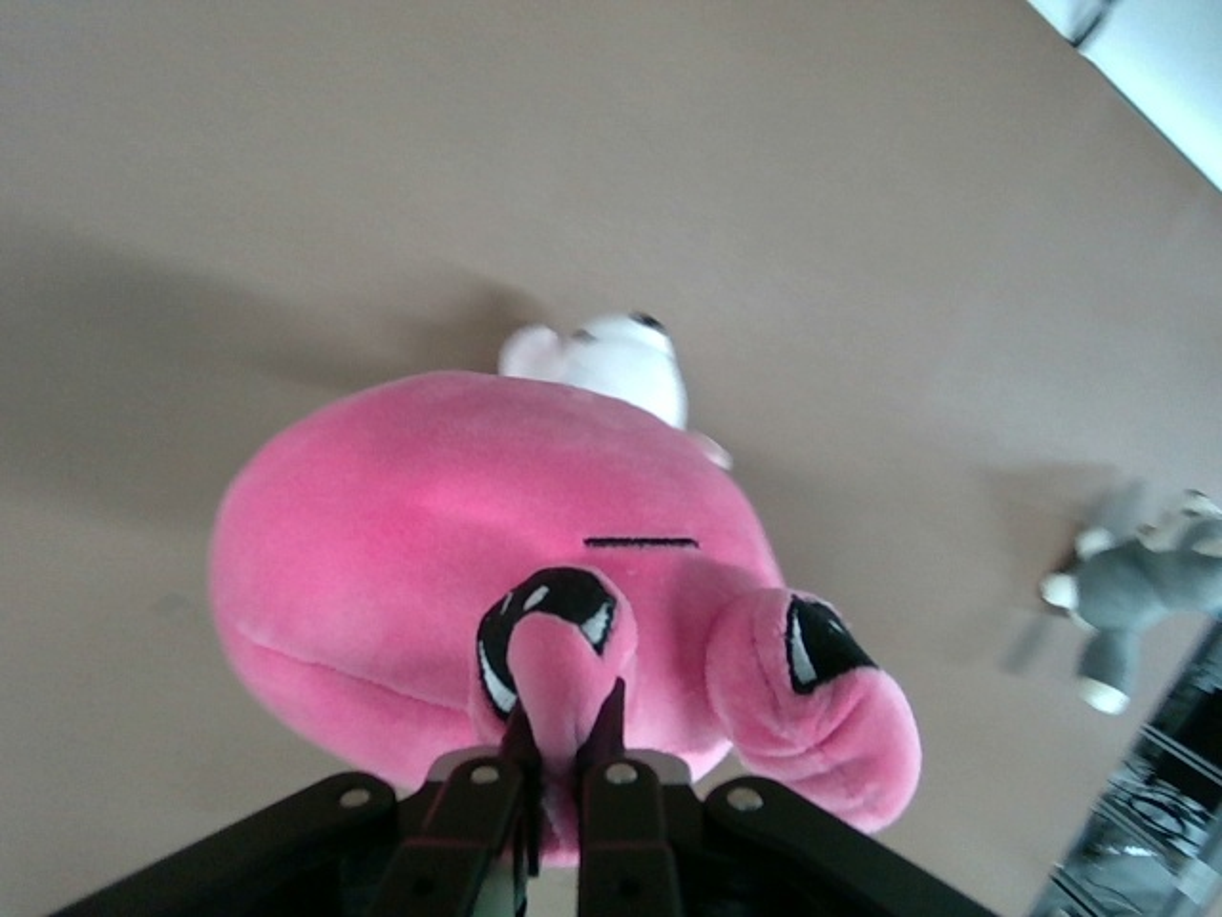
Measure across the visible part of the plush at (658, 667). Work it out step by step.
Physical size: about 18.7 cm
Opposite edges: (251, 462), (911, 795)
Apparent size = sqrt((911 - 251)^2 + (795 - 462)^2) = 739 px
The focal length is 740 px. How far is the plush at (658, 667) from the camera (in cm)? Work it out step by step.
Distance from the camera = focal length * physical size / apparent size = 740 * 18.7 / 739 = 18.7 cm
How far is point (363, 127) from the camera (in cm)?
45.6
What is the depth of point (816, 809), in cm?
10.7
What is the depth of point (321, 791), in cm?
11.1
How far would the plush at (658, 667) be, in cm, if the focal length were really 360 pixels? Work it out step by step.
Distance from the camera = focal length * physical size / apparent size = 360 * 18.7 / 739 = 9.1 cm
